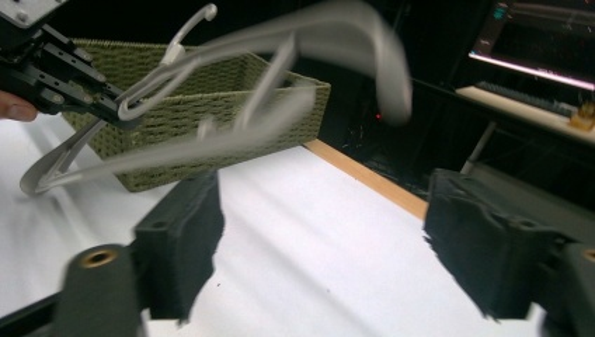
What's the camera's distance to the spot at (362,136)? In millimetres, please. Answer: 2067 mm
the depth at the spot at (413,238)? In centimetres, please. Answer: 43.2 cm
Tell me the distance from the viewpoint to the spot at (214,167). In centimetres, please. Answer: 46.5 cm
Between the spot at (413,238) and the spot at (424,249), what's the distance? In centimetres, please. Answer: 2.2 cm
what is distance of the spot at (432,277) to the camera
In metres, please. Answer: 0.374 m
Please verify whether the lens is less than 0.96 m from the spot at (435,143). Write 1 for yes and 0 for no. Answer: 0
